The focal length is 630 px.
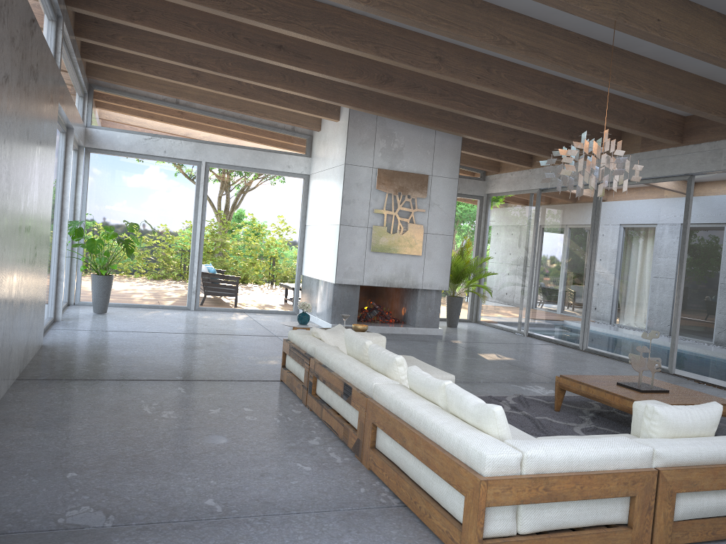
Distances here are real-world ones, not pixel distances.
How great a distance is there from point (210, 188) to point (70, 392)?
6.76 m

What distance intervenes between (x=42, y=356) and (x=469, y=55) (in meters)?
5.70

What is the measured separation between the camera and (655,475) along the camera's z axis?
3.01 meters

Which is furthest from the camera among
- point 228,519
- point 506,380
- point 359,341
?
point 506,380

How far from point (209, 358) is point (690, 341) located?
414 inches

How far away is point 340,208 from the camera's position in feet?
32.9

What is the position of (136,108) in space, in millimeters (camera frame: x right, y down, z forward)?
(-3912, -2823, 10860)

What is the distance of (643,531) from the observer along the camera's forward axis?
3.01m

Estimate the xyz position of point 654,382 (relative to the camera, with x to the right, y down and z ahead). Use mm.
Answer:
(2689, 1025, 5810)

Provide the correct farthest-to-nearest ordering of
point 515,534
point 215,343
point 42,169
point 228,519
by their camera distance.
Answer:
1. point 215,343
2. point 42,169
3. point 228,519
4. point 515,534

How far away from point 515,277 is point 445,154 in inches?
119

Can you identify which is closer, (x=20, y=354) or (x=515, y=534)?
(x=515, y=534)

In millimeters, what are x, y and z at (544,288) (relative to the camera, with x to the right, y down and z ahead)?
(3292, 302, 11382)

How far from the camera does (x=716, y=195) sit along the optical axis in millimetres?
13043

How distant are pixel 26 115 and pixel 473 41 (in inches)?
158

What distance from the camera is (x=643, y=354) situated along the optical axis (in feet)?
29.9

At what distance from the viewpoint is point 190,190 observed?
11.3 metres

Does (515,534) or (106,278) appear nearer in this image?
(515,534)

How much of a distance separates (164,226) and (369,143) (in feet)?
13.0

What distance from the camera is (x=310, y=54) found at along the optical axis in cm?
787

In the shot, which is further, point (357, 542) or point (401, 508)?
point (401, 508)

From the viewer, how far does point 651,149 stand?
9018 mm

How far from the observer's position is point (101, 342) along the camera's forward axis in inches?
292
